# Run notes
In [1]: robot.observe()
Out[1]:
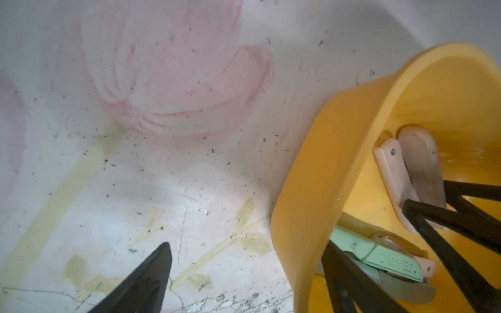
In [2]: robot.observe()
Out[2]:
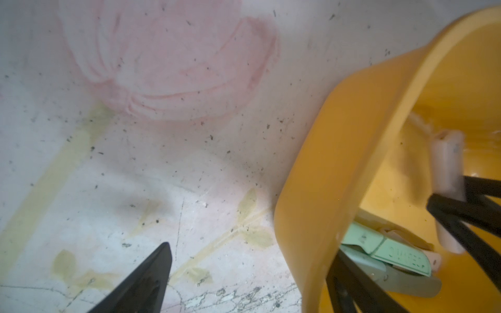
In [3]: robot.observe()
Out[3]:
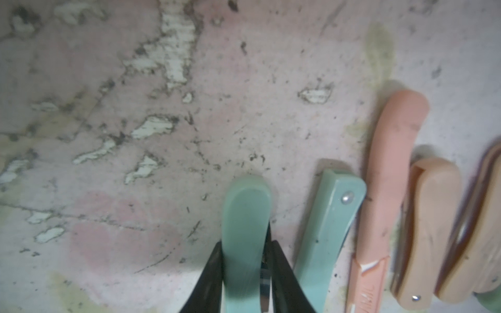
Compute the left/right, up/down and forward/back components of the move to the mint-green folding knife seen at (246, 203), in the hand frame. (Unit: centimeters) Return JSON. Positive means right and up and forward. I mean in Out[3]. {"right_cm": -0.1, "up_cm": 3.1, "forward_cm": 0.1}
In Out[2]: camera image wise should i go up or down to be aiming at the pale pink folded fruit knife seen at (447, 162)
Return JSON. {"estimate": "up"}
